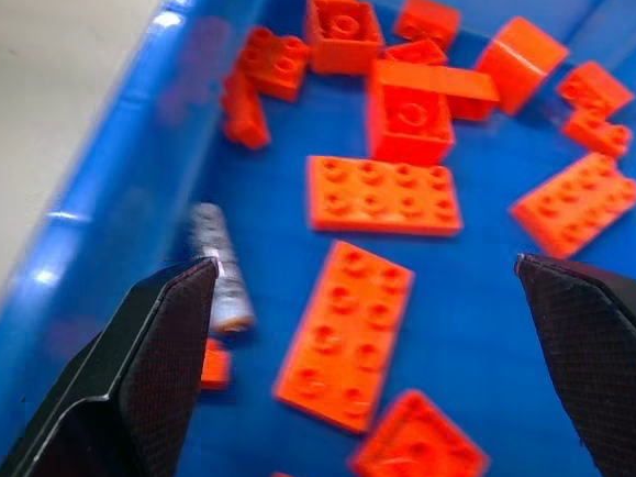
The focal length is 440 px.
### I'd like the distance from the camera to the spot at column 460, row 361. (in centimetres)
Approximately 15.6 centimetres

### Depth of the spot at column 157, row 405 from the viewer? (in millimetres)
Approximately 65 millimetres

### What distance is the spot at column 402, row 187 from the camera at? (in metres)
Approximately 0.179 metres

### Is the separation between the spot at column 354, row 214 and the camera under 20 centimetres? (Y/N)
Y

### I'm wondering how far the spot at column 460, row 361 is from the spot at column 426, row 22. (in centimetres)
Approximately 17.1 centimetres

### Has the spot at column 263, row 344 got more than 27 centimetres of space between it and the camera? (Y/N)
N

